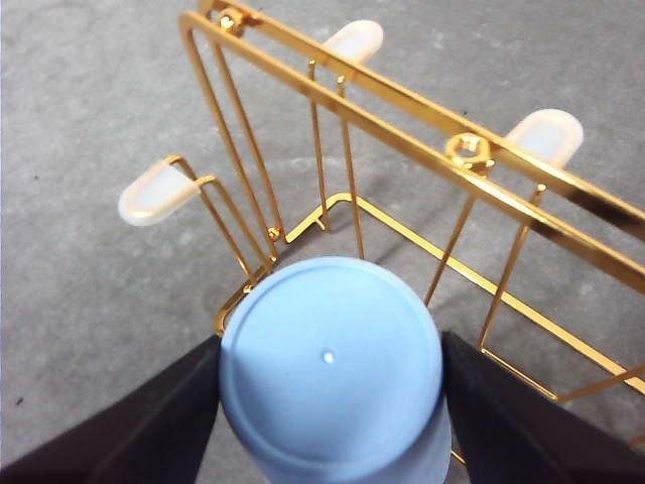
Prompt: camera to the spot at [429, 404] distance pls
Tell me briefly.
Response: The camera is separated from the spot at [429, 404] by 0.105 m.

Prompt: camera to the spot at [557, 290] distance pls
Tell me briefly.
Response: The camera is separated from the spot at [557, 290] by 0.263 m.

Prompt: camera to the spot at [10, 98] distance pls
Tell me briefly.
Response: The camera is separated from the spot at [10, 98] by 0.419 m.

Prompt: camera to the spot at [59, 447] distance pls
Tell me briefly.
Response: The camera is separated from the spot at [59, 447] by 0.073 m.

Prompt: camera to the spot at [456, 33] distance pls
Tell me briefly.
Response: The camera is separated from the spot at [456, 33] by 0.384 m.

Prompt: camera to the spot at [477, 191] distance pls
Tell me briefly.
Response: The camera is separated from the spot at [477, 191] by 0.103 m.

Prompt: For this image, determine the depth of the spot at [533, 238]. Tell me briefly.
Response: The distance between the lens and the spot at [533, 238] is 0.281 m.

